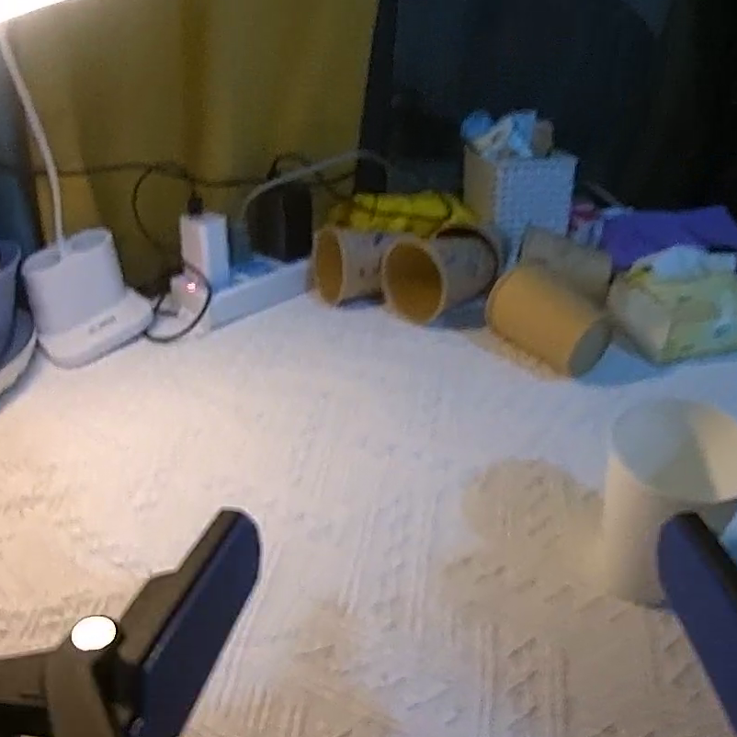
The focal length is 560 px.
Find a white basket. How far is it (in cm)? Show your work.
Location: (512, 193)
Edge pixels: (466, 203), (570, 206)
Apparent size = sqrt((570 - 466)**2 + (206 - 203)**2) = 104 px
Real size ~ 11.4 cm
Depth = focal length * real size / apparent size = 560 * 11.4 / 104 = 61.4 cm
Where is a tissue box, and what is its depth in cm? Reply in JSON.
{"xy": [706, 313], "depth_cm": 42.7}
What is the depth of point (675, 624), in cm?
23.7
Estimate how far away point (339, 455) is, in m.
0.329
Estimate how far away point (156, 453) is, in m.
0.312
